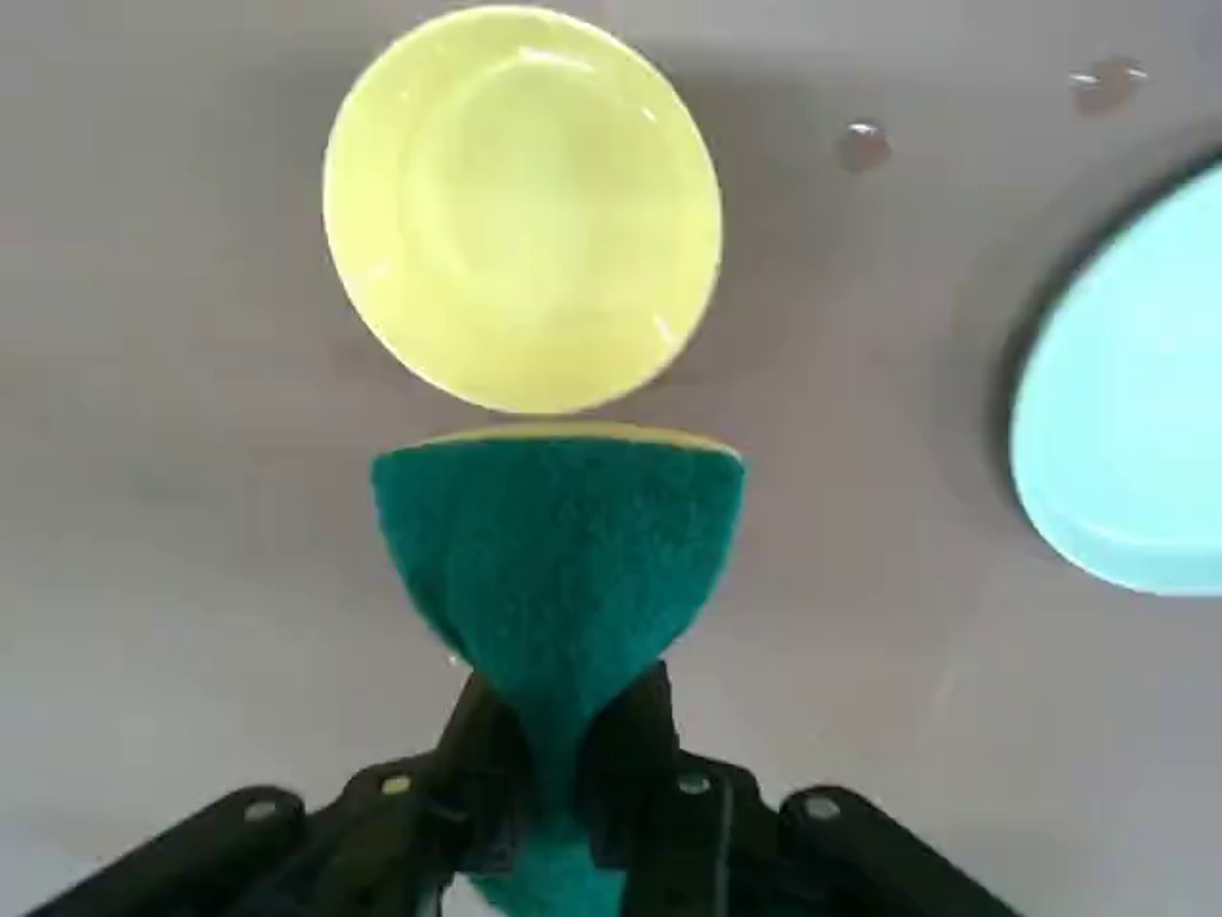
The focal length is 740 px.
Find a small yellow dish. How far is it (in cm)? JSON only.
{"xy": [524, 199], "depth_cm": 25.2}
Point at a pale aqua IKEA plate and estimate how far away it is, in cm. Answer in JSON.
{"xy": [1117, 400], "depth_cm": 28.1}
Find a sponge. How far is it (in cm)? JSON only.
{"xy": [558, 549], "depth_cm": 11.9}
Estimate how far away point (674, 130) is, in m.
0.214
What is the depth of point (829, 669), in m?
0.367
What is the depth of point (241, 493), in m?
0.332
